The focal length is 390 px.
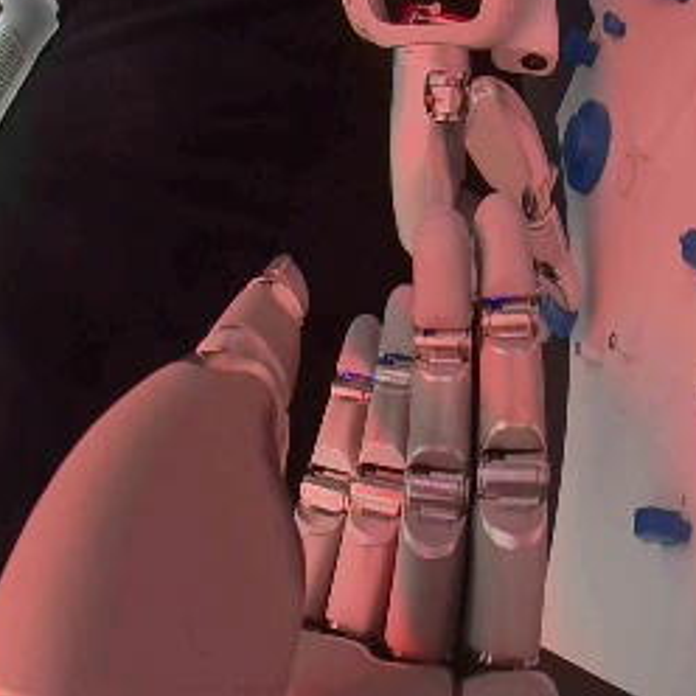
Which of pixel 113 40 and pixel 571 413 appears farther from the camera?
pixel 113 40

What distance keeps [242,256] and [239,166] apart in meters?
0.157

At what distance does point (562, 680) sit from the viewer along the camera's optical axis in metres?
0.183

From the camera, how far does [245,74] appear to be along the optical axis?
730 millimetres

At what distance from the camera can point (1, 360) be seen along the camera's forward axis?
579 millimetres

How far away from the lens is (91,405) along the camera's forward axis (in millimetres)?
562

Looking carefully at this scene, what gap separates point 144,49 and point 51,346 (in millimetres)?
649

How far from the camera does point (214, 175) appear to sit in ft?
2.191

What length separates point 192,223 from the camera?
644mm

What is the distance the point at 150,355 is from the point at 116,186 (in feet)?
1.081

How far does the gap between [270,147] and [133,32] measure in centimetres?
57.8

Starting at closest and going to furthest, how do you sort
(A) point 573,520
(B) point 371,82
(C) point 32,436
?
(A) point 573,520 → (C) point 32,436 → (B) point 371,82

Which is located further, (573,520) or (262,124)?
(262,124)

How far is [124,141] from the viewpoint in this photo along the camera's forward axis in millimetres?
702

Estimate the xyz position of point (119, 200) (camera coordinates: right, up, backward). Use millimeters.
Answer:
(-445, 254, -664)

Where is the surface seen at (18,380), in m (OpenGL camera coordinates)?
(-0.645, -0.034, -0.568)

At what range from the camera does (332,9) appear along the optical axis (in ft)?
2.547

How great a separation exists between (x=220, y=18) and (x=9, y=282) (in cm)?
71.0

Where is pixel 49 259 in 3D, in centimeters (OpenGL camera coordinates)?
(-61.3, 17.2, -63.7)

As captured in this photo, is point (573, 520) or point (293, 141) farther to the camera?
point (293, 141)

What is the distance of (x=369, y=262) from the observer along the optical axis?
2.025ft

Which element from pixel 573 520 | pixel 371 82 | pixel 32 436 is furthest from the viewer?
pixel 371 82

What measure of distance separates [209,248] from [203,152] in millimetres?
180
